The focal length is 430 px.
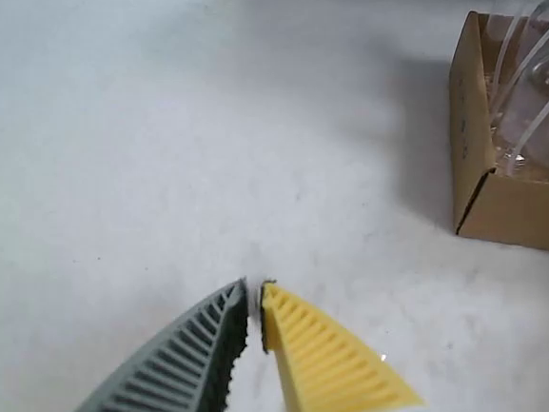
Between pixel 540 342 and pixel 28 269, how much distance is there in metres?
0.295

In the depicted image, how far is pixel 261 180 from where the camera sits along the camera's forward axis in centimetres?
30.3

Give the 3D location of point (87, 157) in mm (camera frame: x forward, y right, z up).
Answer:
(323, -139, 36)

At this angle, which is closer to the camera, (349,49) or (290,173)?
(290,173)

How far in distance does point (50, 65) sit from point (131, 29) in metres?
0.084

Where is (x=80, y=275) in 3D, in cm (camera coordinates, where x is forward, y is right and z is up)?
(26.0, -11.6, -4.2)

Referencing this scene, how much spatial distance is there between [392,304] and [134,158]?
0.208m

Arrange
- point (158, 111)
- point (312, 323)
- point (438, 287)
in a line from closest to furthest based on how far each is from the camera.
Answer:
point (312, 323)
point (438, 287)
point (158, 111)

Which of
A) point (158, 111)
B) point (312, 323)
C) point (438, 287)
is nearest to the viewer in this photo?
point (312, 323)

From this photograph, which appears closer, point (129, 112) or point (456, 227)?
point (456, 227)

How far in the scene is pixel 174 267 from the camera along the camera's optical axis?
0.852 ft

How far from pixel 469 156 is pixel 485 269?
0.070 metres

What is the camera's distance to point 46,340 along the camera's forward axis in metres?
0.236

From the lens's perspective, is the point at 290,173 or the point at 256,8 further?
the point at 256,8

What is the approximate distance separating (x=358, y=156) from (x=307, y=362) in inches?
9.23

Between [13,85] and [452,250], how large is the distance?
38.3 centimetres

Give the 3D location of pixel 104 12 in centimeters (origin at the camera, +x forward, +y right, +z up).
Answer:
(45.3, -17.7, 20.1)

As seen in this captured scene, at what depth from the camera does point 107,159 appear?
320 millimetres

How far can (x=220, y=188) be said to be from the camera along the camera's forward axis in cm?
29.9

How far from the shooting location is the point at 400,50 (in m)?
0.394

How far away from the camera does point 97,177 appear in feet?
1.015

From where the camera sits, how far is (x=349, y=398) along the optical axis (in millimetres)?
87

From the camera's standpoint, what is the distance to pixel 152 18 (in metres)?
0.440
